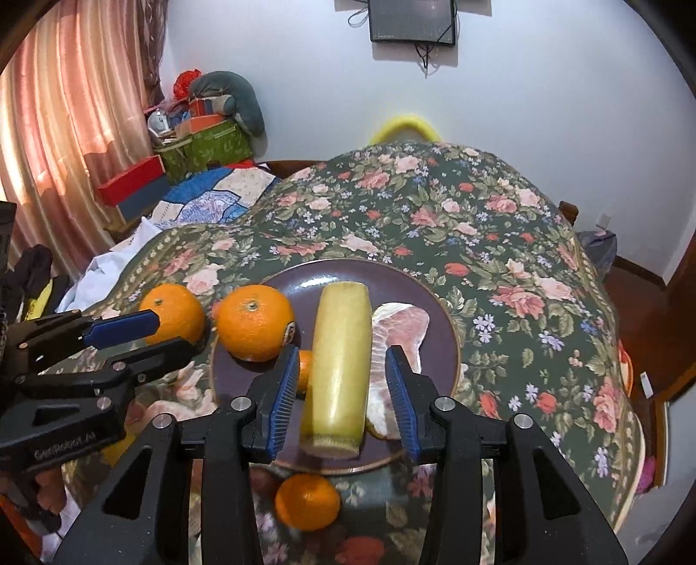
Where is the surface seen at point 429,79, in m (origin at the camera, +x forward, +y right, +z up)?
(0.938, 0.423, 0.988)

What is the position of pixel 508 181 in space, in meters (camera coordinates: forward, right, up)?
(0.444, 0.346, 0.221)

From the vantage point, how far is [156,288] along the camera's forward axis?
0.205 meters

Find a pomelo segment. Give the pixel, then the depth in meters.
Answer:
(402, 324), 0.201 meters

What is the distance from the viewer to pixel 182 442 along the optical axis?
5.8 cm

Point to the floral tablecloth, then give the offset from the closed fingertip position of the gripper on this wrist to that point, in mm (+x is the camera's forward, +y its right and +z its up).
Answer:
(500,243), offset (199, 225, 100)

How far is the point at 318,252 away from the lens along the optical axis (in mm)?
306

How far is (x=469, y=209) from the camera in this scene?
41.8 centimetres

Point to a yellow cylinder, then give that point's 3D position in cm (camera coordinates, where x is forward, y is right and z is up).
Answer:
[341, 360], at (14.9, 0.1, -4.1)

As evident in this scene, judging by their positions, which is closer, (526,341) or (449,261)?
(526,341)

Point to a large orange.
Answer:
(174, 310)

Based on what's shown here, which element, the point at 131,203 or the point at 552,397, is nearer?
the point at 552,397

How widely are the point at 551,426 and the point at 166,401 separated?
31.4 centimetres

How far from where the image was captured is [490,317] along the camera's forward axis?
213mm

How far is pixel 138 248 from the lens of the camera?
60.4 centimetres

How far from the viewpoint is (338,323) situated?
0.536 feet

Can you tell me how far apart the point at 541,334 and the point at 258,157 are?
1.819 m

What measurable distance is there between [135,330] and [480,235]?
42.4 centimetres

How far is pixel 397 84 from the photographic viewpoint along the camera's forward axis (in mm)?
1014

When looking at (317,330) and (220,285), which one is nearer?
(317,330)

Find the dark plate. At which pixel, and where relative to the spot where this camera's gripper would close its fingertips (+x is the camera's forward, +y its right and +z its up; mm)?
(304, 278), offset (129, -35, 46)

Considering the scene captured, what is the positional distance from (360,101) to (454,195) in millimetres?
1068
